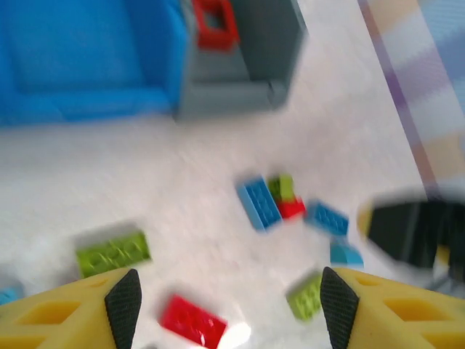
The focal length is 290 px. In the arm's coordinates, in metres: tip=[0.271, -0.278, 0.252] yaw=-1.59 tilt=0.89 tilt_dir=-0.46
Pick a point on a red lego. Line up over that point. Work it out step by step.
Red lego: at (183, 318)
Spot straight below the gripper: (122, 274)
Gap right in the picture ≈ 0.059 m
Gap up in the picture ≈ -0.042 m
Picture right, in the arm's axes = (cos(yaw), sin(yaw)) = (cos(-1.59), sin(-1.59)) = (-0.019, -1.000)
Picture up, in the arm's axes = (-sin(yaw), cos(yaw)) = (1.000, -0.019)
Move = gap right × picture right + gap up × picture up = 0.059 × (-0.019, -1.000) + (-0.042) × (1.000, -0.019) = (-0.043, -0.058) m
Goal = tip + move = (0.271, -0.278) + (-0.043, -0.058) = (0.228, -0.336) m
Distance to move = √((-0.043)² + (-0.058)²) = 0.072 m
Lined up before the move (within 0.02 m)? 0.072 ≥ 0.02, so no
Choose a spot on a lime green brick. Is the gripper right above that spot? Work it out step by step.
Lime green brick: at (125, 251)
Spot straight below the gripper: (122, 274)
Gap right in the picture ≈ -0.003 m
Gap up in the picture ≈ 0.022 m
Picture right, in the arm's axes = (cos(yaw), sin(yaw)) = (cos(-1.59), sin(-1.59)) = (-0.019, -1.000)
Picture up, in the arm's axes = (-sin(yaw), cos(yaw)) = (1.000, -0.019)
Move = gap right × picture right + gap up × picture up = -0.003 × (-0.019, -1.000) + 0.022 × (1.000, -0.019) = (0.022, 0.003) m
Goal = tip + move = (0.271, -0.278) + (0.022, 0.003) = (0.293, -0.275) m
Distance to move = √(0.022² + 0.003²) = 0.022 m
Lined up (within 0.02 m)? 0.022 ≥ 0.02, so no
